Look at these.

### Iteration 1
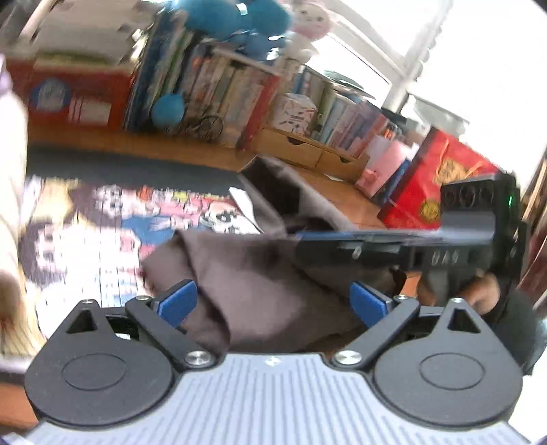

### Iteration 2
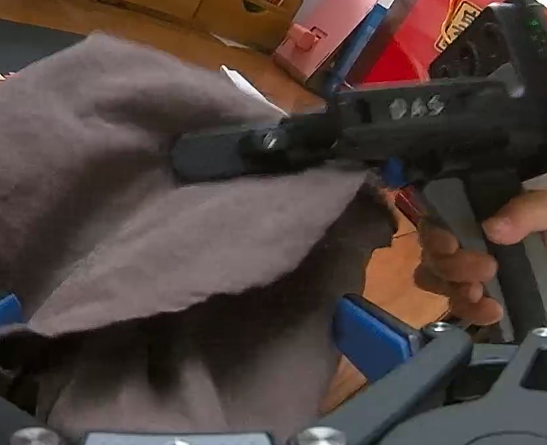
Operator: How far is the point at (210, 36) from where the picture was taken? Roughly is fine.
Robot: I'd estimate 0.76 m.
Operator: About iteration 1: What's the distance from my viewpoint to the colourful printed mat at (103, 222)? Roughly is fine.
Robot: About 0.23 m from the camera.
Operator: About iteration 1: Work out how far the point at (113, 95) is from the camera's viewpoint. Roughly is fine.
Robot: Somewhere near 0.40 m.
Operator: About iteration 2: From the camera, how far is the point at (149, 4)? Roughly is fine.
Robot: About 0.66 m.
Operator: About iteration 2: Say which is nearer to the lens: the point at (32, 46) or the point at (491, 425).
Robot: Going with the point at (491, 425).
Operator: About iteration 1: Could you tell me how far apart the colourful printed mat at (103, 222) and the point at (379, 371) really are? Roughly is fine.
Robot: Estimated: 0.27 m.
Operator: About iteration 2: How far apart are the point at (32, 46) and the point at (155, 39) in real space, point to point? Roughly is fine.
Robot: I get 0.24 m.
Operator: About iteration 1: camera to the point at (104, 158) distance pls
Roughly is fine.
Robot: About 0.34 m from the camera.
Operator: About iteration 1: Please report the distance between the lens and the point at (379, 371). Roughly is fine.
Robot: Roughly 0.05 m from the viewpoint.
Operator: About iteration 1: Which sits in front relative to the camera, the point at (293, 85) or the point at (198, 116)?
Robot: I'd say the point at (198, 116).
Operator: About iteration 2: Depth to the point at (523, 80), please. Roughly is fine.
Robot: It's about 0.18 m away.
